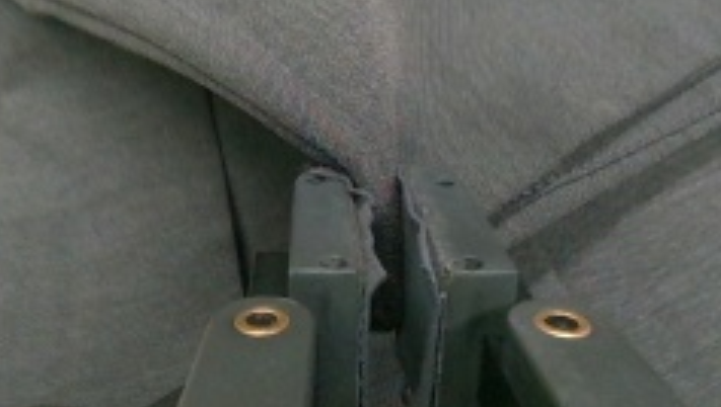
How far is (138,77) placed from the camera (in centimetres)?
16.3

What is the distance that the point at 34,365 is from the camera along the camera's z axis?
114 millimetres

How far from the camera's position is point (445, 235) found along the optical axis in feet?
0.291

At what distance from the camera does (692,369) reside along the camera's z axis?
0.387ft

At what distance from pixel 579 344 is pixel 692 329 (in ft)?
0.207

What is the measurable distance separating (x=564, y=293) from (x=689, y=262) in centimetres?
2.5

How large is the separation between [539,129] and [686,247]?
1.45 inches

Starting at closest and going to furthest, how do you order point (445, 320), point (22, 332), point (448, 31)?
point (445, 320), point (22, 332), point (448, 31)

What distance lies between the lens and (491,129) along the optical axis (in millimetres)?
143

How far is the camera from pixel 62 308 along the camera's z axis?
12.1cm

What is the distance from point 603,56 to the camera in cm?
15.8

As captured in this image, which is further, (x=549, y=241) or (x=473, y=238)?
(x=549, y=241)

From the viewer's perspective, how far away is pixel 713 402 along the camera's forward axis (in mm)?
114

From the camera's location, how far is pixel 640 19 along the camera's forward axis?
16.5 cm

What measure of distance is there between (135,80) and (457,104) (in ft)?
0.265

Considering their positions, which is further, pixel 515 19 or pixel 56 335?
pixel 515 19

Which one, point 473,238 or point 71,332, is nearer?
point 473,238

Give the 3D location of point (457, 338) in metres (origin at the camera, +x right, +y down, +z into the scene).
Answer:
(0.012, 0.017, 0.083)

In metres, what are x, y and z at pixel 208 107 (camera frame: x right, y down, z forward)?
(-0.038, -0.024, 0.162)

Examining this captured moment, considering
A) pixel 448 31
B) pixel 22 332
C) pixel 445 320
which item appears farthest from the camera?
pixel 448 31

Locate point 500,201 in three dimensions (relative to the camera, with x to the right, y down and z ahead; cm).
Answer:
(2.8, 0.0, 13.4)

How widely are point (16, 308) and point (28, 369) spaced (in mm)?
13
